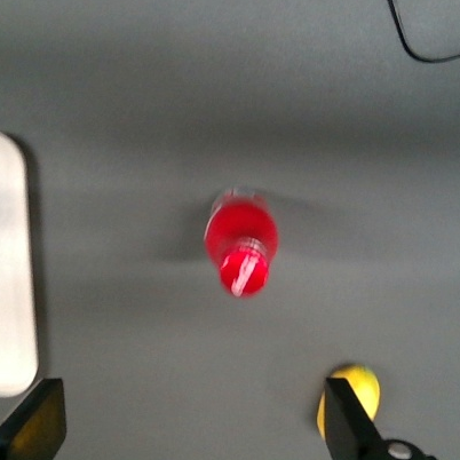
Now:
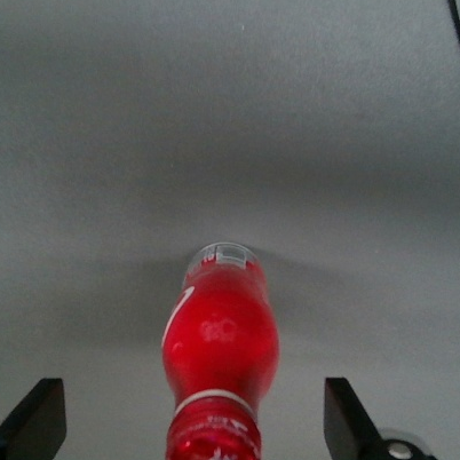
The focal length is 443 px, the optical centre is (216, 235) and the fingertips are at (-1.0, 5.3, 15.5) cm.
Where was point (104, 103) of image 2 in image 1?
[146, 90]
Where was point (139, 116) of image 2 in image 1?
[171, 98]
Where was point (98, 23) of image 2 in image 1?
[140, 33]
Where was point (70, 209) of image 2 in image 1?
[124, 168]
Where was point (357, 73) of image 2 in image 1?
[327, 60]
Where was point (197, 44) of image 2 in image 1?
[212, 44]
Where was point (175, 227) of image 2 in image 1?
[202, 177]
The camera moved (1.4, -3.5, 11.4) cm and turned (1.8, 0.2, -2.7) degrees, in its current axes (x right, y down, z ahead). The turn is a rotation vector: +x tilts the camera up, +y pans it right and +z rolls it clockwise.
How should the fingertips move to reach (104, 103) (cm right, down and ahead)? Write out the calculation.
In image 1: (146, 90)
Lens distortion: small
Without the rotation = (146, 90) rotated by (-1.8, -0.2, 2.7) degrees = (152, 102)
Disparity in x = 152 − 104 = 48 px
Pixels from centre = 152 − 216 = -64 px
Depth = (focal length × move right − pixels from centre × move ahead) / disparity = (443 × 1.4 − (-64) × 11.4) / 48 = (620.2 − (-729.6)) / 48 = 1349.8 / 48 = 28.1 cm
Right of the camera = (x − centre x) × depth / focal length = (104 − 216) × 28.1 / 443 = -7.1 cm
Down from the camera = (y − centre y) × depth / focal length = (103 − 235) × 28.1 / 443 = -8.4 cm
Offset = (right, down, depth) − fingertips = (-7.1, -8.4, 28.1) − (-1.0, 5.3, 15.5) = (-6.1, -13.7, 12.6) cm
Between the fingers? no
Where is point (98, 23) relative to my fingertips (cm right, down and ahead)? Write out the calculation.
In image 1: (140, 33)
Lens distortion: small
Without the rotation = (140, 33) rotated by (-1.8, -0.2, 2.7) degrees = (149, 46)
Disparity in x = 149 − 98 = 51 px
Pixels from centre = 149 − 216 = -67 px
Depth = (focal length × move right − pixels from centre × move ahead) / disparity = (443 × 1.4 − (-67) × 11.4) / 51 = (620.2 − (-763.8)) / 51 = 1384 / 51 = 27.1 cm
Right of the camera ≈ -7.3 cm
Down from the camera ≈ -13.1 cm
Offset = (right, down, depth) − fingertips = (-7.3, -13.1, 27.1) − (-1.0, 5.3, 15.5) = (-6.3, -18.4, 11.6) cm
Between the fingers? no
